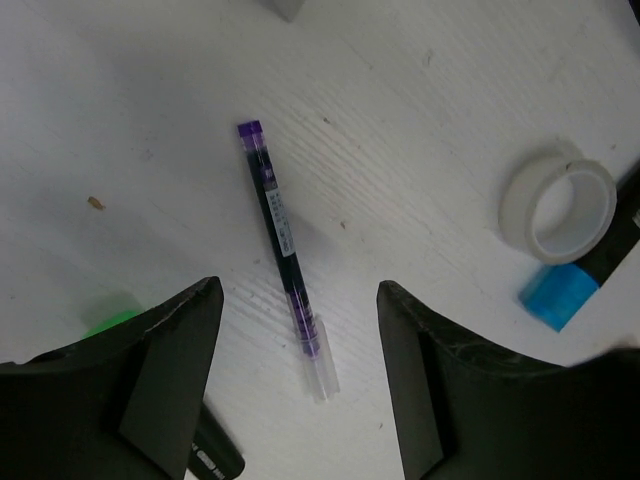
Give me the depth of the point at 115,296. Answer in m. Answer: Approximately 0.173 m.
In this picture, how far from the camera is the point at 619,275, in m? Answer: The depth is 0.225 m.
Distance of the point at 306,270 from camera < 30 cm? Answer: Yes.
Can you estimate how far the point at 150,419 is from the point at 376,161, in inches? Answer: My estimate is 5.3 in.
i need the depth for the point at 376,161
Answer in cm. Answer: 17.8 cm, roughly.
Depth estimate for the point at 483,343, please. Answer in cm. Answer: Maybe 8.6 cm.
